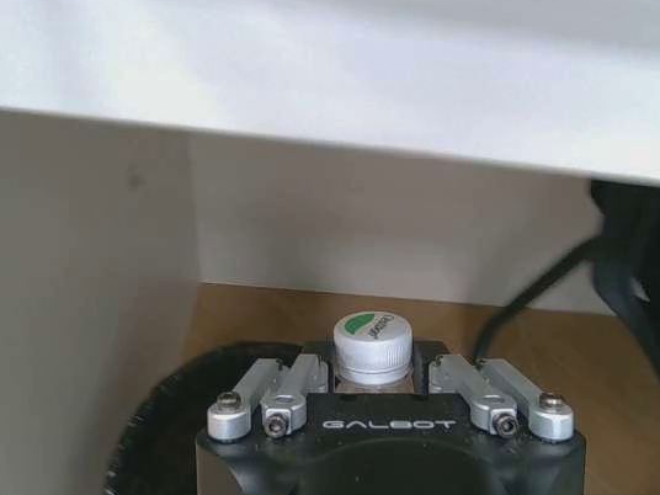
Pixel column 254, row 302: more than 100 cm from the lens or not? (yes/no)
no
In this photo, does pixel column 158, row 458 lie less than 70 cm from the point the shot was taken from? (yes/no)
yes
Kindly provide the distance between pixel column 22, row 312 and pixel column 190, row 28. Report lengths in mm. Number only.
268
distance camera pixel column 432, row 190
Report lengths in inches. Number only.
27.3
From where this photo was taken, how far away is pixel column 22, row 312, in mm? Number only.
284
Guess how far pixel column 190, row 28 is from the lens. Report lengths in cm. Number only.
7.8
